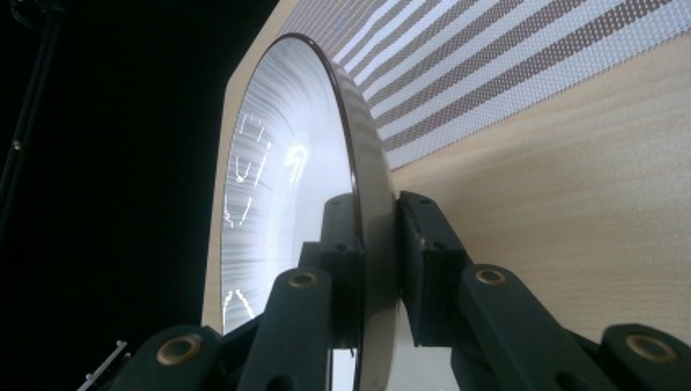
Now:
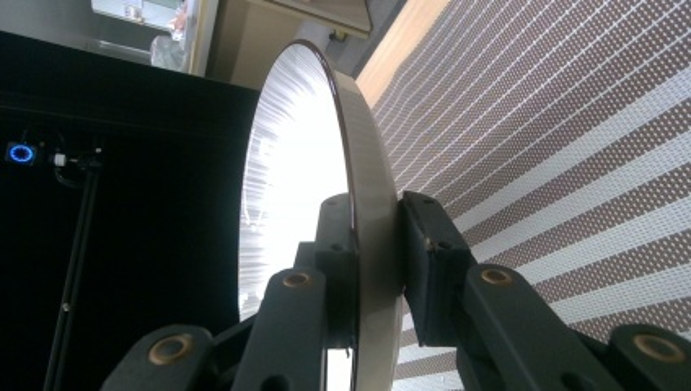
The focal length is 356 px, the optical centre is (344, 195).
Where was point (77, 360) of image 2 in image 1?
[26, 200]
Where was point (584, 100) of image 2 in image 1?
out of view
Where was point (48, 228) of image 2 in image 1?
out of view
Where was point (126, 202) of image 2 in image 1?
[90, 58]
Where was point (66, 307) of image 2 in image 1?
[17, 146]
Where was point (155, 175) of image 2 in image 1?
[124, 37]
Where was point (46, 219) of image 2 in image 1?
out of view
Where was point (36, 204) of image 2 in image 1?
out of view
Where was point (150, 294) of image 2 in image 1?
[107, 155]
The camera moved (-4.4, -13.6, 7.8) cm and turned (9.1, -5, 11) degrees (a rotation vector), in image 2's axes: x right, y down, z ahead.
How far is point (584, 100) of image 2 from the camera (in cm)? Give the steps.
Same point in image 1: out of view, so can't triangulate
Estimated depth ≈ 17.6 cm
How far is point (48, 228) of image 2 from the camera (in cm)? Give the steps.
Same point in image 1: out of view, so can't triangulate
Estimated depth ≈ 119.2 cm
